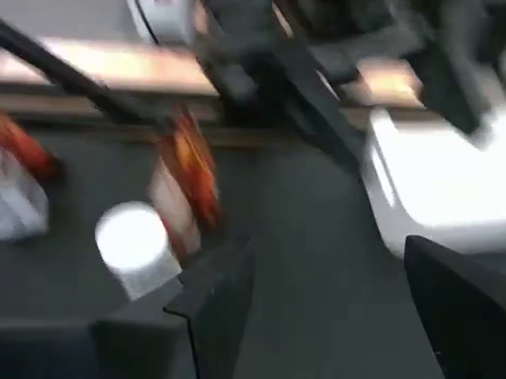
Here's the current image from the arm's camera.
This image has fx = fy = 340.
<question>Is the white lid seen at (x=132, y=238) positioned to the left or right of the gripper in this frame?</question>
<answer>left</answer>
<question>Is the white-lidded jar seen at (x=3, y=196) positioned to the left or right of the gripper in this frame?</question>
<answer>left</answer>
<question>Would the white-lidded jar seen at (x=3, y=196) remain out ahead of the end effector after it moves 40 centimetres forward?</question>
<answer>No</answer>
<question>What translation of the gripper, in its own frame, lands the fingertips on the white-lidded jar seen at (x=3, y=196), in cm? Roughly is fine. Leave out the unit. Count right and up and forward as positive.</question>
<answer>(-27, -5, 18)</answer>
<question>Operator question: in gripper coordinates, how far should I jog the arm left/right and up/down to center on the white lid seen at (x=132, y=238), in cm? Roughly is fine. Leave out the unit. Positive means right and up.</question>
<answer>(-13, -6)</answer>
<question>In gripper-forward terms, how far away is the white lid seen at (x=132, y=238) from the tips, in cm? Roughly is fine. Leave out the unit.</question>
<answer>12</answer>
